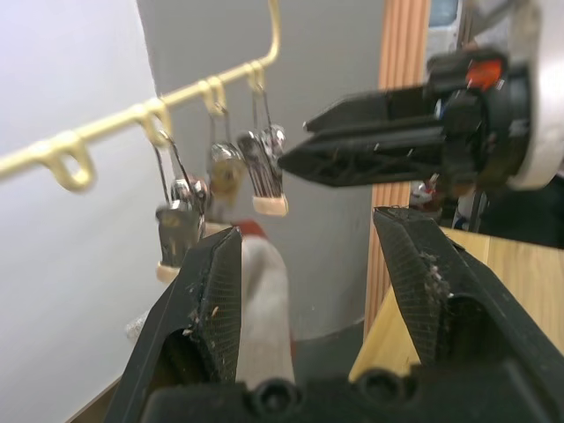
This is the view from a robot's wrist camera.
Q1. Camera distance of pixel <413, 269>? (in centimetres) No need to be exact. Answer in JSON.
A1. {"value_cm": 7}

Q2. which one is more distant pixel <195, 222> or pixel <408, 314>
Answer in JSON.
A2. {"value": "pixel <195, 222>"}

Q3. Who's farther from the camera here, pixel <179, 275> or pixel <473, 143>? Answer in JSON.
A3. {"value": "pixel <473, 143>"}

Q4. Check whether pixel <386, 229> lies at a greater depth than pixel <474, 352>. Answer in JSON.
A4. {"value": true}

